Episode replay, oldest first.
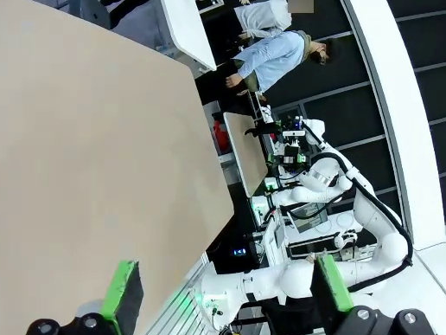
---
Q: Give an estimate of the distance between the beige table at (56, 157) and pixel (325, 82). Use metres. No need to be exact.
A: 4.8 meters
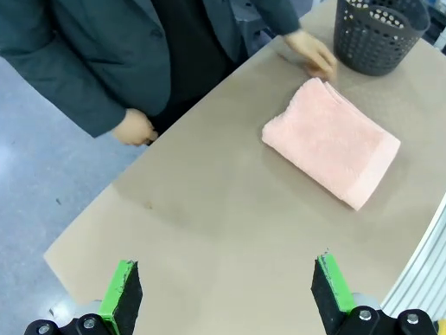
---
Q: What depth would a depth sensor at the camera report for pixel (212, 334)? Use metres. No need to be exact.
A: 0.5 meters
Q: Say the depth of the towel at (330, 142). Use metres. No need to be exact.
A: 0.6 meters
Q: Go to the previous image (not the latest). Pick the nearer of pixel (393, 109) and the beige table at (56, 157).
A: The beige table at (56, 157)
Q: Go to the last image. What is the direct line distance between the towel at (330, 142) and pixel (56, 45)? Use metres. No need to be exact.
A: 0.6 meters
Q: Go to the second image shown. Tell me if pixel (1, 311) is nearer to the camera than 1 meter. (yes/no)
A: No
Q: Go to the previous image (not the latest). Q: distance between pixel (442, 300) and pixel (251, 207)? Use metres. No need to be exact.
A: 2.9 meters
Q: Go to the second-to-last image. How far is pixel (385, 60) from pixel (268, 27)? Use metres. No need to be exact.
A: 2.2 meters
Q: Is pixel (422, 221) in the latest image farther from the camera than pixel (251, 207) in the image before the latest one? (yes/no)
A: No
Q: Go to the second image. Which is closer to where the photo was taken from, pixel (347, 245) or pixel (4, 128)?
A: Pixel (347, 245)
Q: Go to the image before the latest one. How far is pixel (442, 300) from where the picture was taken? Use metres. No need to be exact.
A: 2.8 meters
